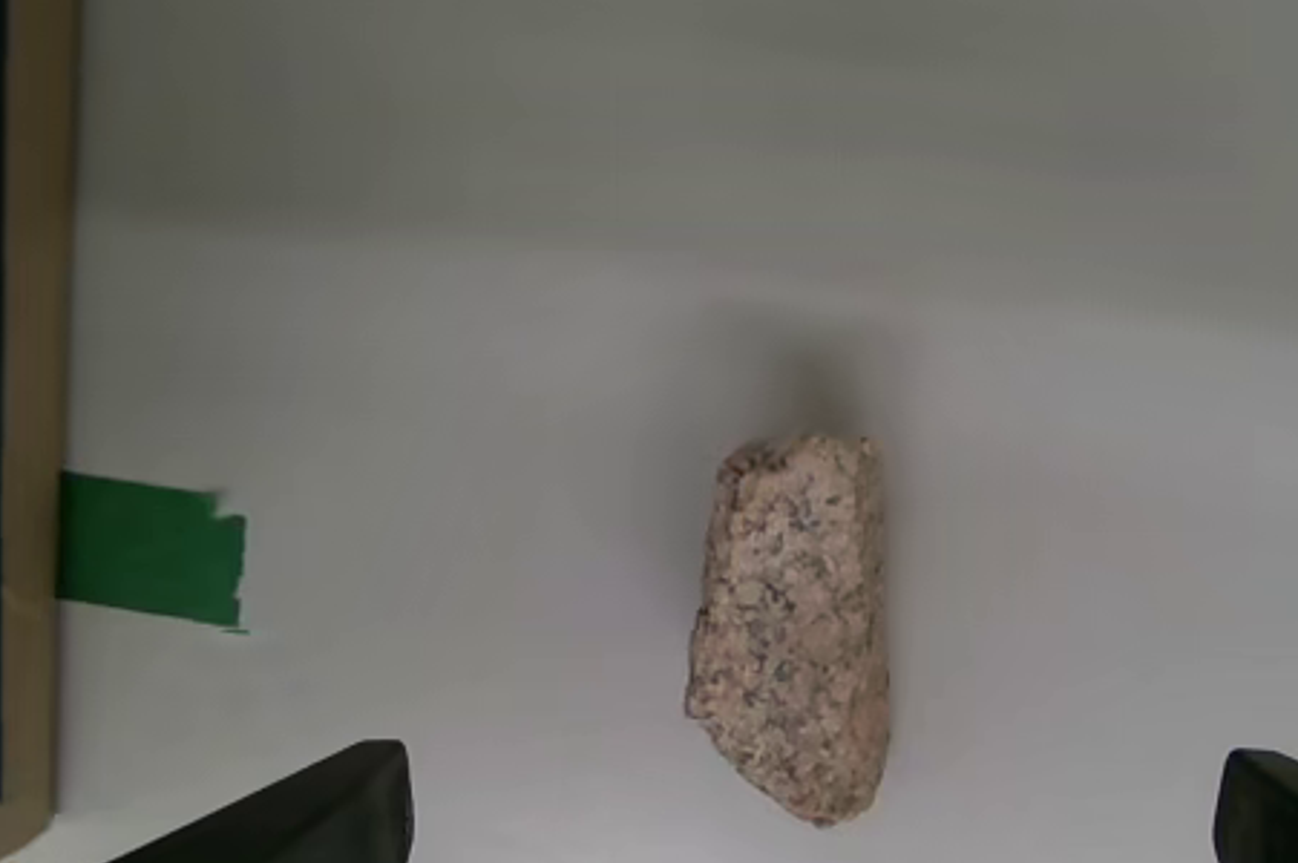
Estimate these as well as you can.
(1) Give me the depth of the rock at (792, 671). (Unit: inches)
Solution: Around 7 inches.
(2) Please estimate the real-world length of the rock at (792, 671), taking its longest visible dimension. (Unit: inches)
Solution: I'd say 2 inches.
